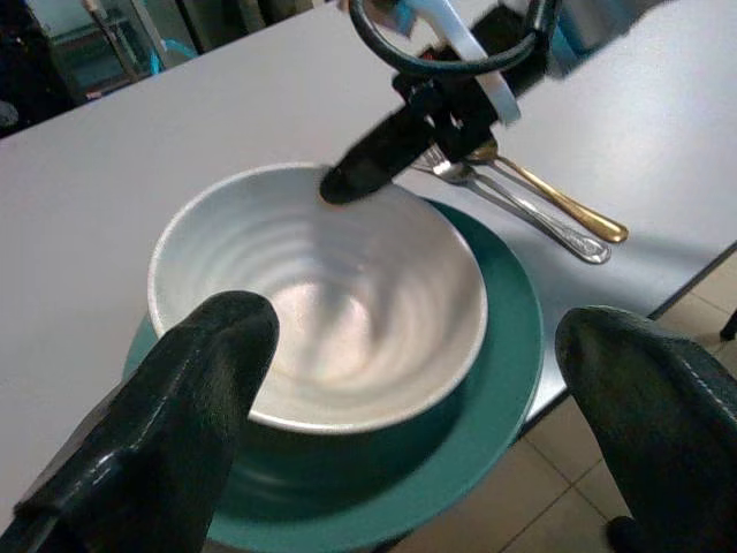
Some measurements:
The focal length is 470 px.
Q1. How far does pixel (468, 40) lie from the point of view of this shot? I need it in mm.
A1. 202 mm.

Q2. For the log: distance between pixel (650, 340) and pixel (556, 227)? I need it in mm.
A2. 253 mm

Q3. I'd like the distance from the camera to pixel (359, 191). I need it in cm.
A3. That's 26.1 cm.

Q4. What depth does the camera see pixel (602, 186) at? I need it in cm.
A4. Close to 33.1 cm.

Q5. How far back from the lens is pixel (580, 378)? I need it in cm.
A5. Looks like 9.3 cm.

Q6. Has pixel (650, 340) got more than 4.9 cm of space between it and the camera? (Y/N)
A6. Y

